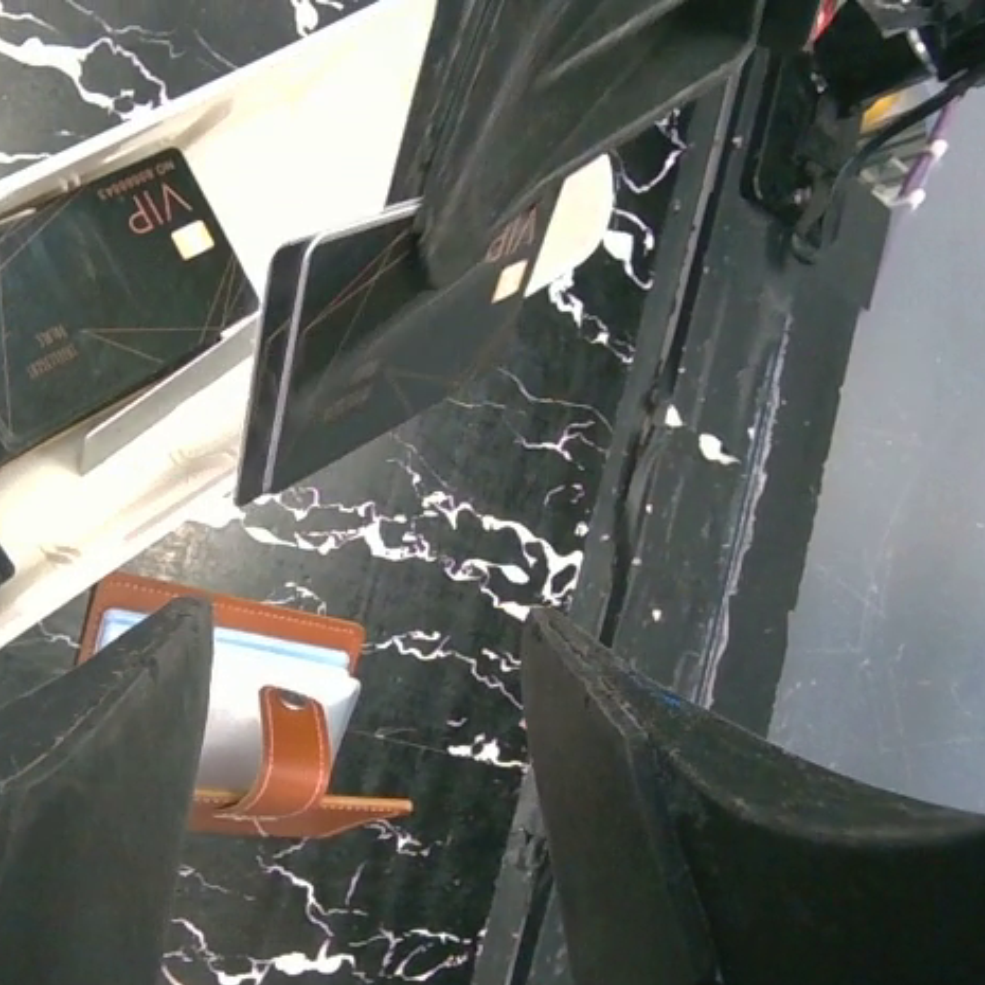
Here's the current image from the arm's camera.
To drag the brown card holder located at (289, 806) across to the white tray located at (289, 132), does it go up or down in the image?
Up
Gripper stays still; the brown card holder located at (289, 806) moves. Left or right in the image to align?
Right
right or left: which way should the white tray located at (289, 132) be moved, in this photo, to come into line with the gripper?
Right
